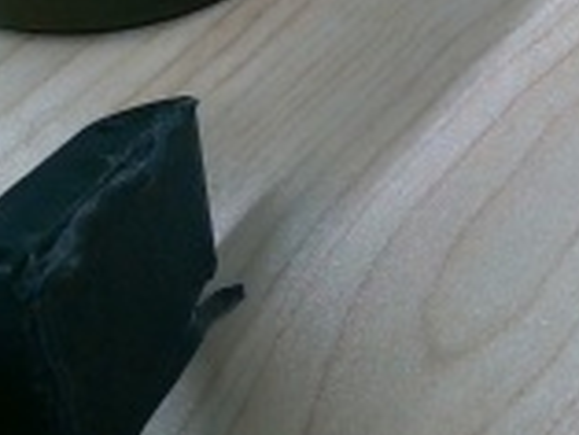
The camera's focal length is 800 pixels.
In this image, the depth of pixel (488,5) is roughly 113 mm.
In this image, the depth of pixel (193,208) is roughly 92 mm.
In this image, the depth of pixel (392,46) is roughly 113 mm.
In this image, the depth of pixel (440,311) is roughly 99 mm.
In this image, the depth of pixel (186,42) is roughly 120 mm.
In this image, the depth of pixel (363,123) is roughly 110 mm.
